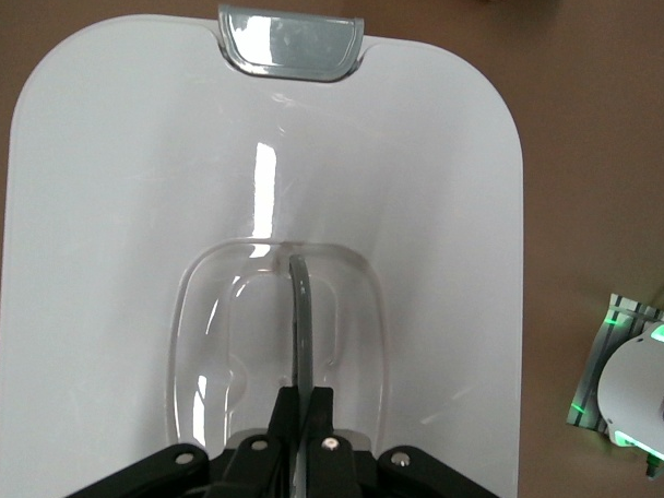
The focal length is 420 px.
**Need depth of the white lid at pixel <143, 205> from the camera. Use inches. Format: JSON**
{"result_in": 7.3}

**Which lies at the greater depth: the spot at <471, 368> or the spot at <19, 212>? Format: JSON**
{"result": "spot at <471, 368>"}

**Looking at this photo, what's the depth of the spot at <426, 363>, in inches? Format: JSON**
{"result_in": 7.8}

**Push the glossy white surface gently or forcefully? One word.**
Gently

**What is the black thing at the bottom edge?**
It is most likely the gripper of the robot or hand-held device that carries the camera.

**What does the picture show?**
A black gripper is over a large glossy white panel with a clear molded piece and a grey tab, on a brown surface, with a white device with green lights at the right.

